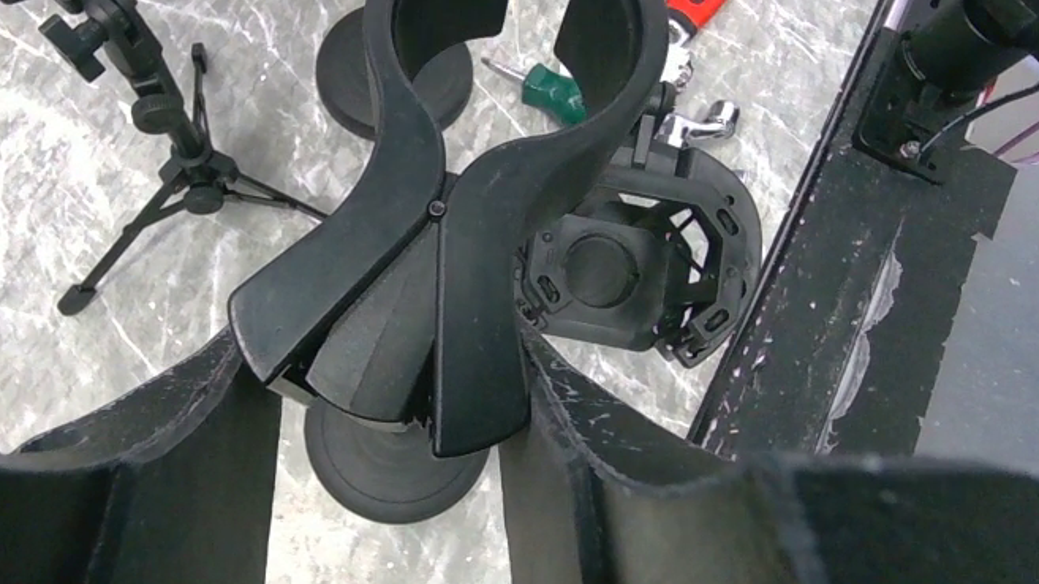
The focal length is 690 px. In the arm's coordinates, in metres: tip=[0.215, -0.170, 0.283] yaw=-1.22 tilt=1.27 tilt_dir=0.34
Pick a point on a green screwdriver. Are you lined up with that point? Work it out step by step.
Green screwdriver: at (554, 95)
Where the gripper would land if lowered vertically: (400, 321)
Error right in the picture ≈ 0.103 m
Error up in the picture ≈ 0.225 m
Picture right, in the arm's axes = (cos(yaw), sin(yaw)) = (cos(-1.22), sin(-1.22)) = (0.344, -0.939)
Picture up, in the arm's axes = (-sin(yaw), cos(yaw)) = (0.939, 0.344)
Move = error right * picture right + error up * picture up = 0.103 * (0.344, -0.939) + 0.225 * (0.939, 0.344) = (0.247, -0.019) m
New position = tip + move = (0.215, -0.170) + (0.247, -0.019) = (0.462, -0.189) m
Length of the move = sqrt(0.247^2 + (-0.019)^2) = 0.248 m
Lined up (within 0.02 m)? 0.248 >= 0.02, so no
